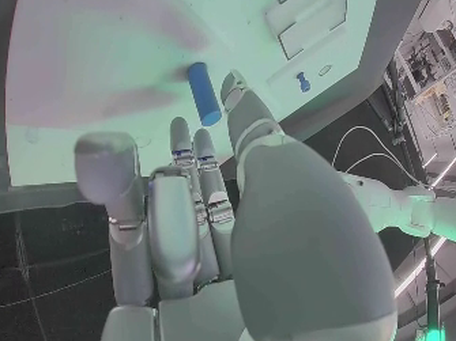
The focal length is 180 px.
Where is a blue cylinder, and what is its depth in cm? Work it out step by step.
Pixel: (206, 102)
Edges: (195, 65), (213, 124)
Apparent size = √((213 - 195)² + (124 - 65)²) = 62 px
Physical size ≈ 4.1 cm
Depth = focal length × physical size / apparent size = 180 × 4.1 / 62 = 11.9 cm
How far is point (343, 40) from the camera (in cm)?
20.4
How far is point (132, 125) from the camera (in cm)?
15.3
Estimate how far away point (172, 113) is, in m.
0.17
